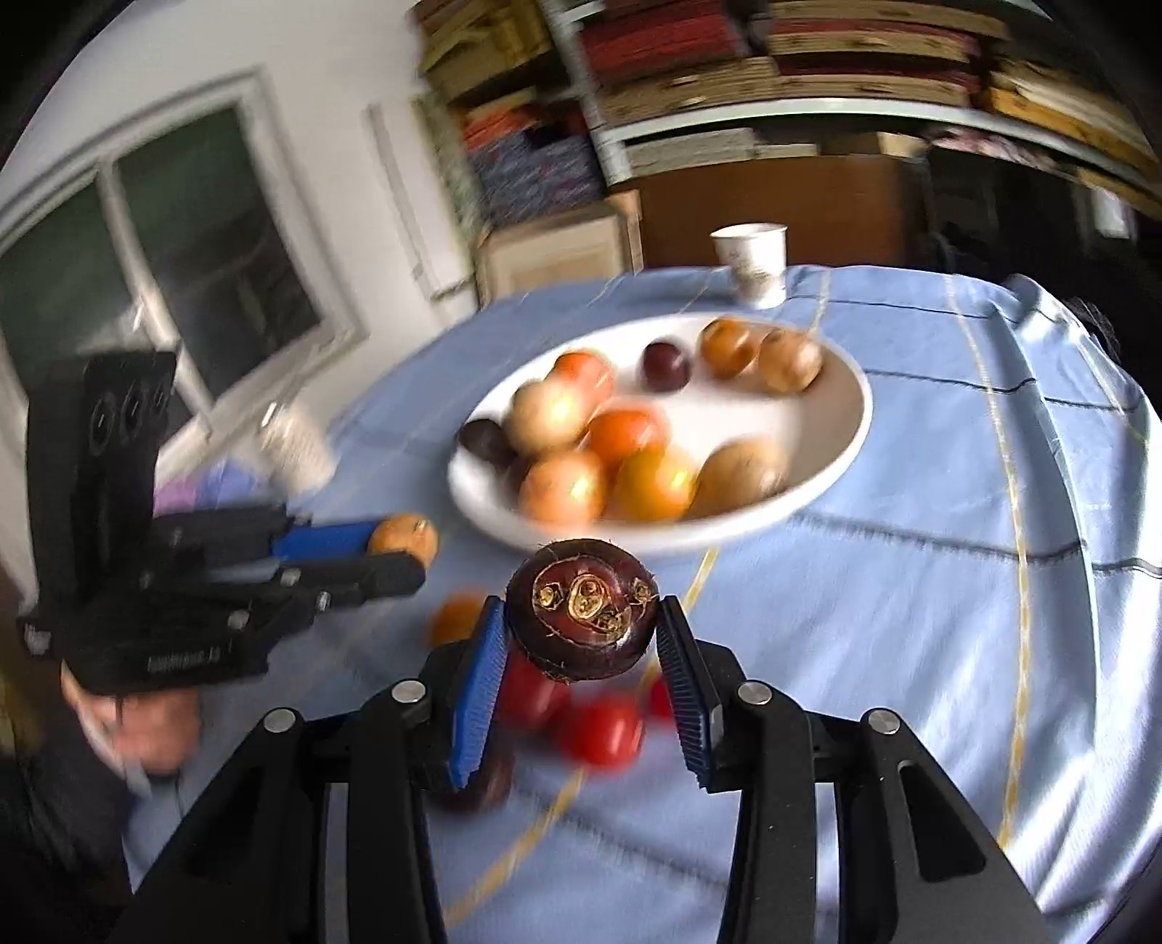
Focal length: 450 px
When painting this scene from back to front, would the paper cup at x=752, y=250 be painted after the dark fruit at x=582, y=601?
No.
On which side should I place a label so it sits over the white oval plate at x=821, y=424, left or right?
Right.
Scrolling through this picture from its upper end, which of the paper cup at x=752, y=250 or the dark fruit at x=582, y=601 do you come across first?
The paper cup.
